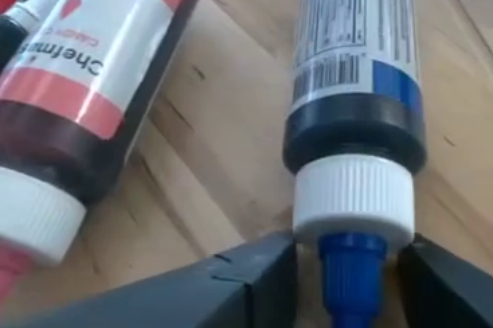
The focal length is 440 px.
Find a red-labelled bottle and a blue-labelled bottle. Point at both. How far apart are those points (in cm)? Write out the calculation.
Red-labelled bottle: pixel (51, 128), depth ≈ 10.0 cm
Blue-labelled bottle: pixel (355, 131), depth ≈ 9.1 cm
Difference in the image plane ≈ 6.9 cm
Depth difference = 10.0 − 9.1 = 0.9 cm
Distance = √(difference in the image plane² + depth difference²) = √(6.9² + 0.9²) = 7.0 cm
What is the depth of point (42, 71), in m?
0.105
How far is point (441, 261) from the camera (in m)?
0.086
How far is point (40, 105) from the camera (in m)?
0.101
